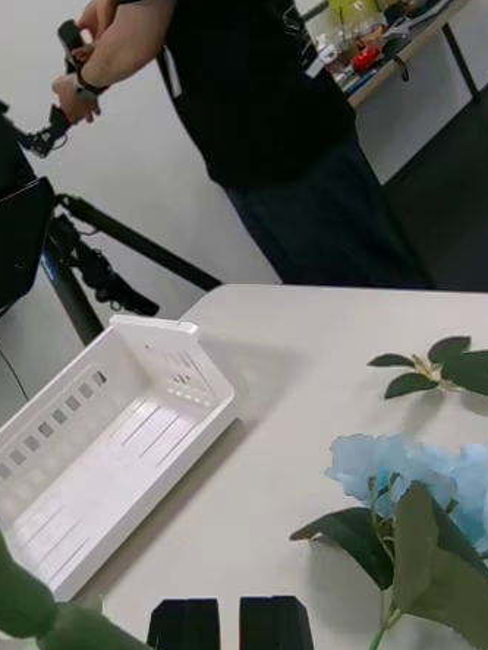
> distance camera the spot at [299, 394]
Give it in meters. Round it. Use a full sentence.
In this image, the depth of the spot at [299, 394] is roughly 0.63 meters.
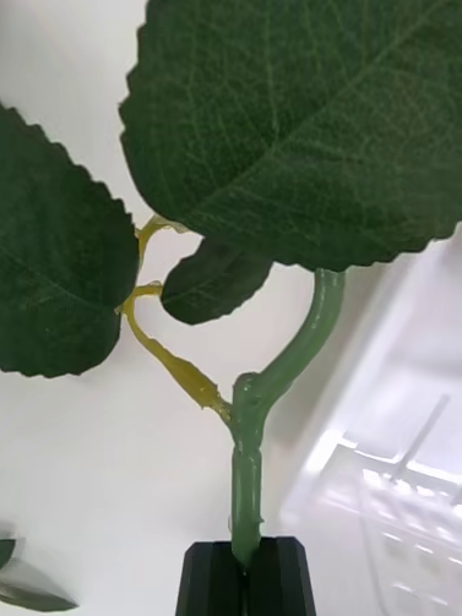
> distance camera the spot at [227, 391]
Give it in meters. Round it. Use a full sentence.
In this image, the depth of the spot at [227, 391] is roughly 0.33 meters.
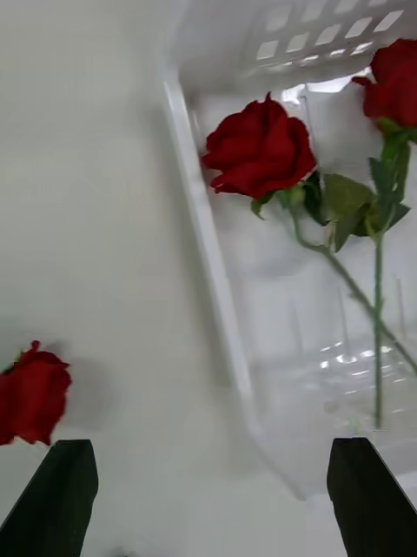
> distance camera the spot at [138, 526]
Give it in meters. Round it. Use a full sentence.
In this image, the depth of the spot at [138, 526] is roughly 0.38 meters.
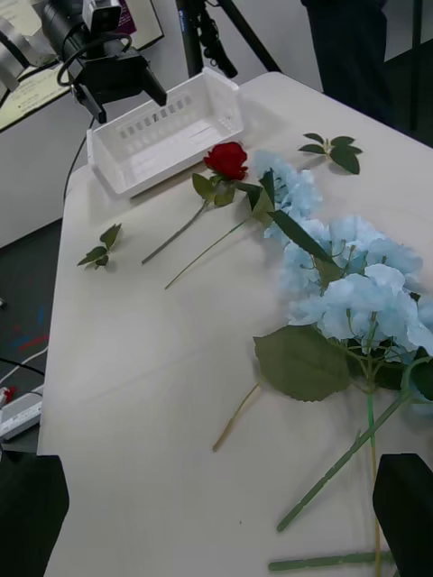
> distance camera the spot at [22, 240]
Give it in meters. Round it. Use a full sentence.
In this image, the depth of the spot at [22, 240] is roughly 2.71 meters.
